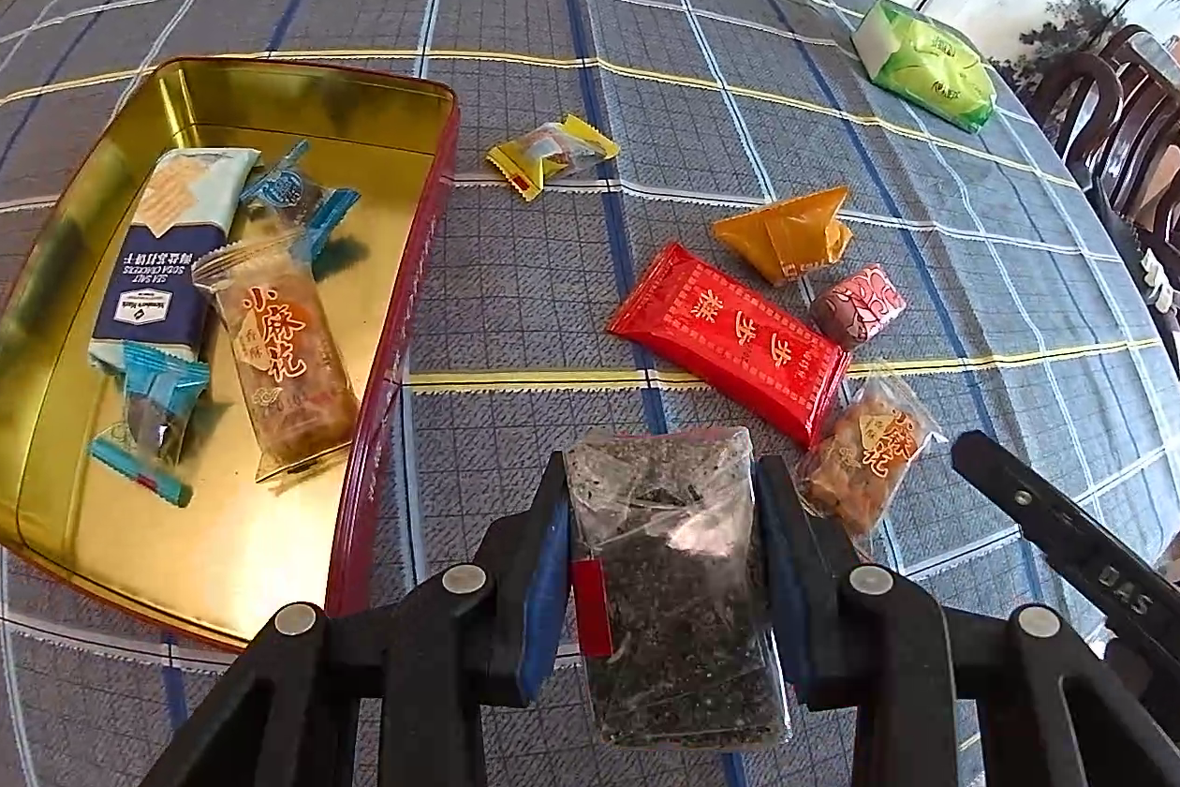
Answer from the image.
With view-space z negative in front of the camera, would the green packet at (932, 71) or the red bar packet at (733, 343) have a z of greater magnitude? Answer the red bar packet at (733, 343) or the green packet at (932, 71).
The green packet
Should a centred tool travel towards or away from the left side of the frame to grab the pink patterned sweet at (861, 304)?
Away from
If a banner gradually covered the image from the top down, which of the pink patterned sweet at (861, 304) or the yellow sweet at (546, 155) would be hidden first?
The yellow sweet
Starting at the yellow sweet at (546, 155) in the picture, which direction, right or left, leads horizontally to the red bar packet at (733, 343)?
Right
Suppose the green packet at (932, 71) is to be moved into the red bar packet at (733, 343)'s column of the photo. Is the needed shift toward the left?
Yes
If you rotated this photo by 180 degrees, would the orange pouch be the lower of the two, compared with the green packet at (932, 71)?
No
